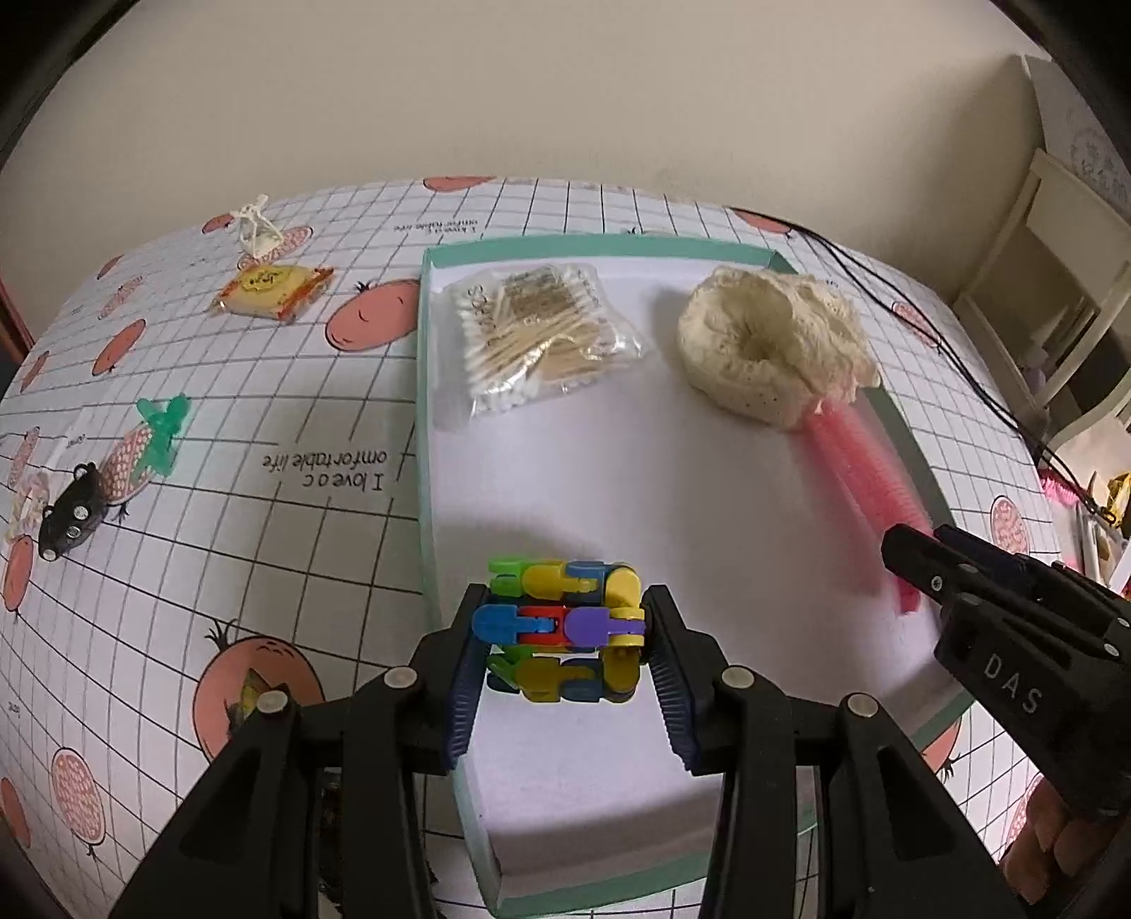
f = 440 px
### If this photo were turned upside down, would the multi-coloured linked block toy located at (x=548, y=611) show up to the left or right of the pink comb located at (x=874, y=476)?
Right

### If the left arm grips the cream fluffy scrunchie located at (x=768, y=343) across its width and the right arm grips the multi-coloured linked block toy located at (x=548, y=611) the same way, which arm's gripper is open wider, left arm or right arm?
Left arm

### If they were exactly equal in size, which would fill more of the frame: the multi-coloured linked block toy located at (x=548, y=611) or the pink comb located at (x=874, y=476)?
The multi-coloured linked block toy

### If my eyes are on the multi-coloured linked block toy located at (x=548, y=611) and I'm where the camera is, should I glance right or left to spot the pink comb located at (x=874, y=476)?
Right

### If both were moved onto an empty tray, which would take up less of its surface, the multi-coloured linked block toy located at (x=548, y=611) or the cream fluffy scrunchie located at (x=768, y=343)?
The multi-coloured linked block toy

